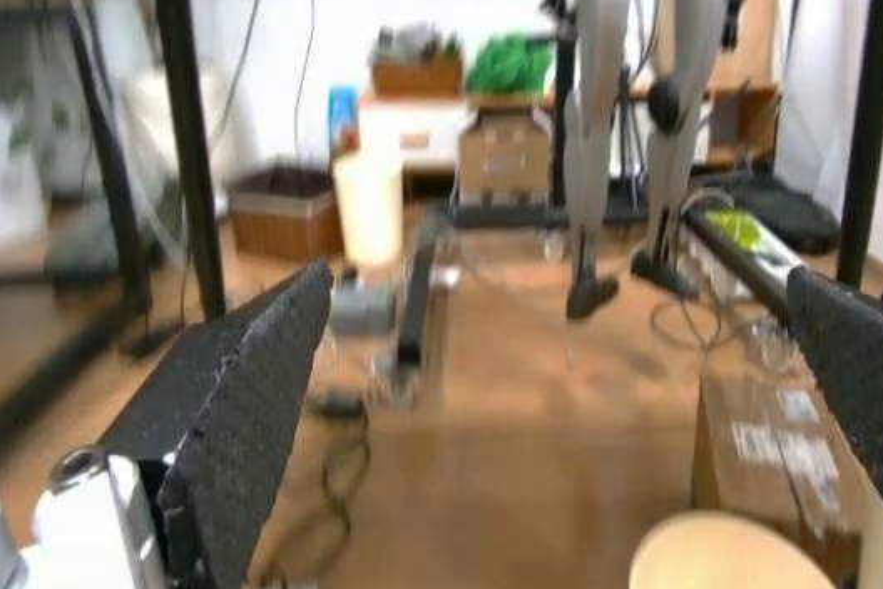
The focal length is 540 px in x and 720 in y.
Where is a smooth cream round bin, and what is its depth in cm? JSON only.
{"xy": [713, 573], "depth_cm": 67.5}
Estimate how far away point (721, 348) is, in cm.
151.1
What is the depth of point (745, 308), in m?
1.683
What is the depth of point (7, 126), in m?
2.104
